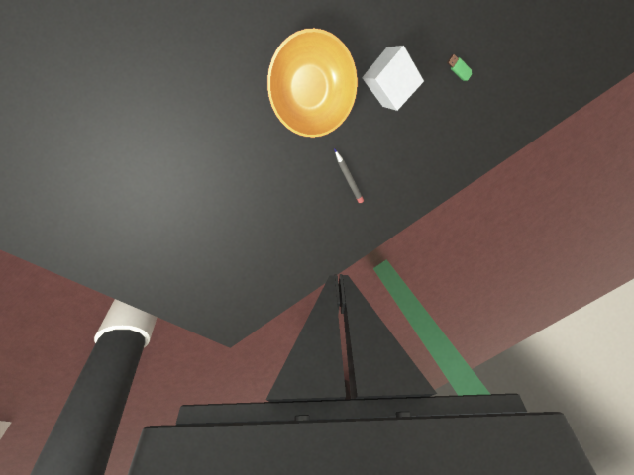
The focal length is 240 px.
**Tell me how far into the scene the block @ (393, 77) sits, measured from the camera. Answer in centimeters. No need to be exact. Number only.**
32

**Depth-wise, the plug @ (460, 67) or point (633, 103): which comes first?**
plug @ (460, 67)

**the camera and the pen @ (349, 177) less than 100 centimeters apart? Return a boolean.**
True

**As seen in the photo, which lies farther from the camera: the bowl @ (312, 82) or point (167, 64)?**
bowl @ (312, 82)

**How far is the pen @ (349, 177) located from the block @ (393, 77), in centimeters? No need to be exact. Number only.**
15

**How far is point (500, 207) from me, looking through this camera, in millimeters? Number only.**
1778

